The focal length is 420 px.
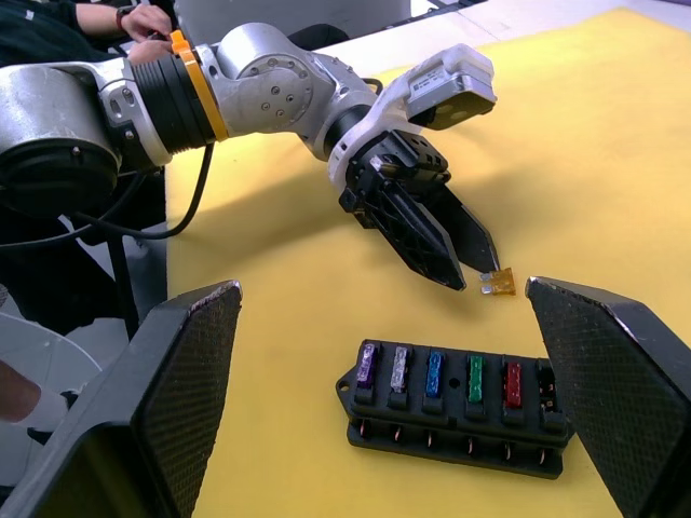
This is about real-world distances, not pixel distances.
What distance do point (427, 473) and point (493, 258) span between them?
12.5 cm

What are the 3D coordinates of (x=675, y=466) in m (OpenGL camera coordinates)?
(0.048, -0.031, -0.061)

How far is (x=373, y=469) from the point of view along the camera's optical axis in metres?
0.191

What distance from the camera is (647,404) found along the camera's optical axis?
63mm

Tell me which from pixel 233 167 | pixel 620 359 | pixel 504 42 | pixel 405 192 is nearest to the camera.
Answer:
pixel 620 359

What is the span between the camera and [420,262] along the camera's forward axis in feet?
0.778

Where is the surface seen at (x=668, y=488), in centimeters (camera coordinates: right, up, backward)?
(4.8, -3.4, -6.2)

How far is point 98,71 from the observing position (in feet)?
0.791

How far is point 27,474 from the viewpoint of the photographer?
52mm

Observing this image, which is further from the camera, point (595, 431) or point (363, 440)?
point (363, 440)

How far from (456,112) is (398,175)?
0.188ft

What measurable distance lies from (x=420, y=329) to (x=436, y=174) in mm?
94

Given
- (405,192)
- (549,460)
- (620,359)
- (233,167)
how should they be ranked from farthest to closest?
1. (233,167)
2. (405,192)
3. (549,460)
4. (620,359)

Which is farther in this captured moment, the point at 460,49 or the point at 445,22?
the point at 445,22

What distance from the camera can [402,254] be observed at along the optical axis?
9.68 inches

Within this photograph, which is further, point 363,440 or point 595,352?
point 363,440

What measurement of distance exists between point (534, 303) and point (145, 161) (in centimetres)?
24.4

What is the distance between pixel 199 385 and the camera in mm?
75

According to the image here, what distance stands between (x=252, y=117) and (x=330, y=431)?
0.191 metres

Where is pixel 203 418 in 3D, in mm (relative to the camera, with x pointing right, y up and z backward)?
(-26, -29, -76)

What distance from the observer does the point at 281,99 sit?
0.266 meters

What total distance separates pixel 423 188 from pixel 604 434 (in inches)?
7.88

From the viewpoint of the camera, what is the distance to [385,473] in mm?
189
